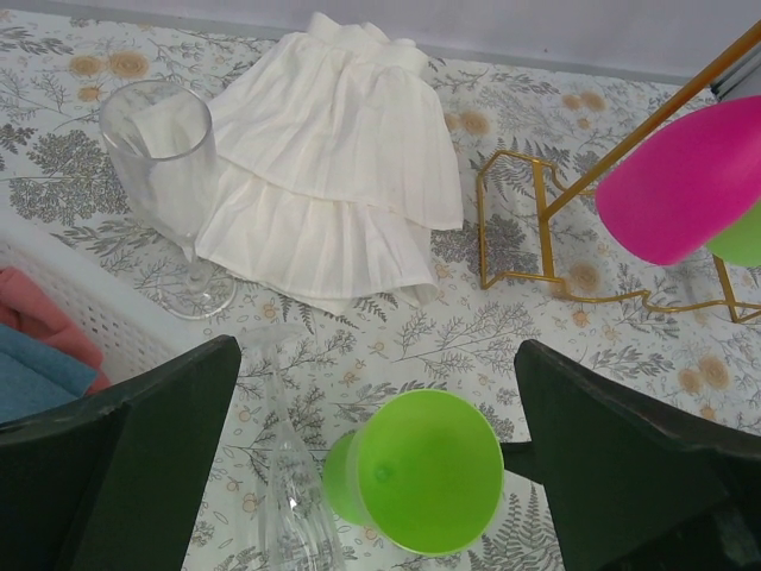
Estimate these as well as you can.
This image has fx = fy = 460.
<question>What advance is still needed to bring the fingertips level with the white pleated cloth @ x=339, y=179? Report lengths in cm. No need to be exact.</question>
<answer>28 centimetres</answer>
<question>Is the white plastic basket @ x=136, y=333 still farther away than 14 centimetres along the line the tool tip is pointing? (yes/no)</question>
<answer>No</answer>
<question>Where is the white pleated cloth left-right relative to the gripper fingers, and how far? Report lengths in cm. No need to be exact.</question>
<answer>4 centimetres to the left</answer>
